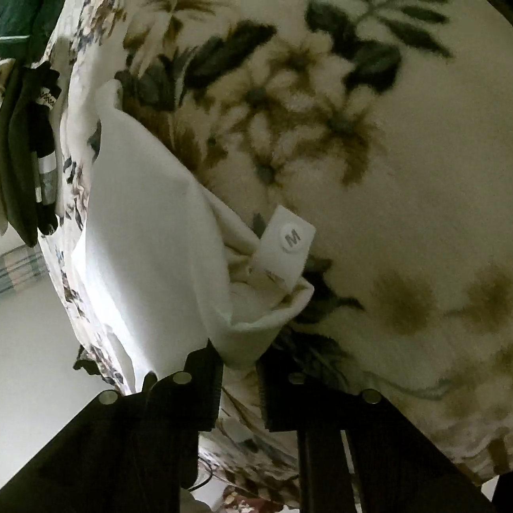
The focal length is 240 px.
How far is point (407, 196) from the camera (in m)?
0.067
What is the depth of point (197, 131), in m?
0.114
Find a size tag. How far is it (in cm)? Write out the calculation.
Pixel: (281, 255)
Edge pixels: (269, 279), (301, 218)
Size in pixels = √((301 − 269)² + (279 − 218)²) = 69 px
Physical size ≈ 3.0 cm
Distance from the camera = focal length × physical size ÷ size in pixels = 240 × 3.0 ÷ 69 = 10.4 cm
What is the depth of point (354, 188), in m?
0.079
